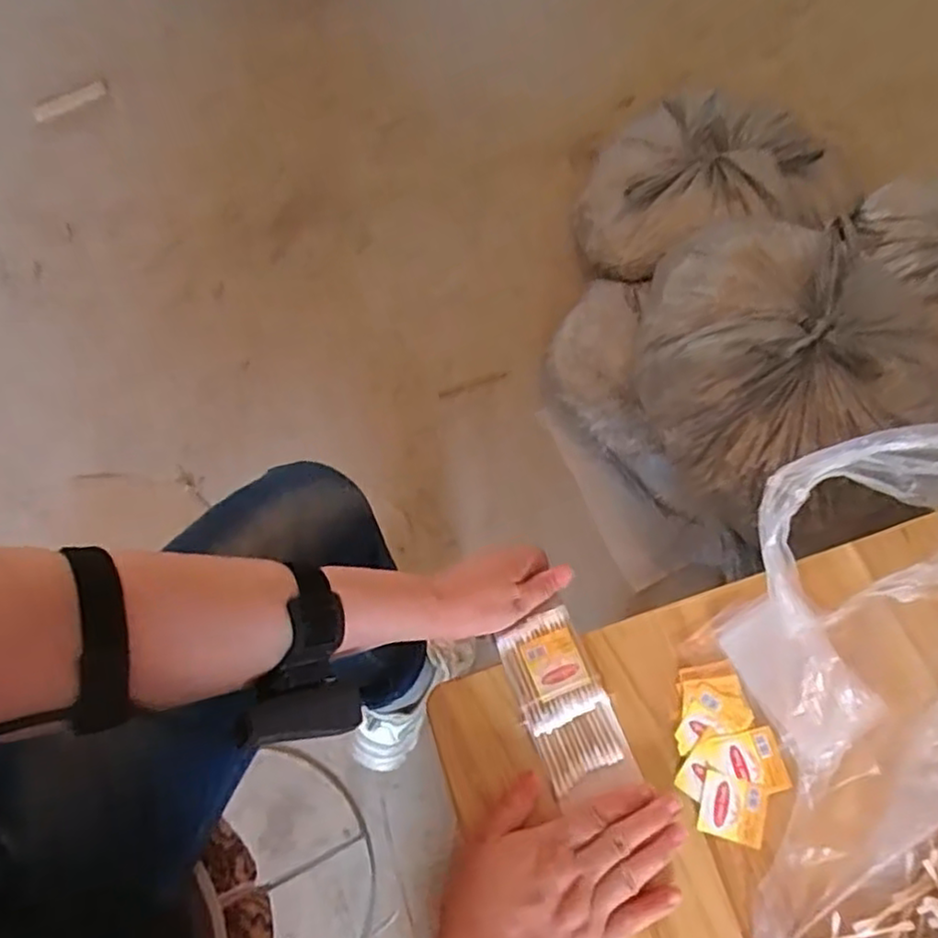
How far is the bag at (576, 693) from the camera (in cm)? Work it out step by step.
Endpoints: (526, 617), (602, 793)
Actual size ≈ 13.4 cm
Apparent size = √((602 - 526)² + (793 - 617)²) = 192 px
Focal length ≈ 690 px
Depth = focal length · actual size / apparent size = 690 · 13.4 / 192 = 48.2 cm
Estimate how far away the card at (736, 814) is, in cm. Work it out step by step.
Endpoints: (700, 800), (765, 819)
Actual size ≈ 4.6 cm
Apparent size = √((765 - 700)² + (819 - 800)²) = 68 px
Depth = focal length · actual size / apparent size = 690 · 4.6 / 68 = 46.7 cm
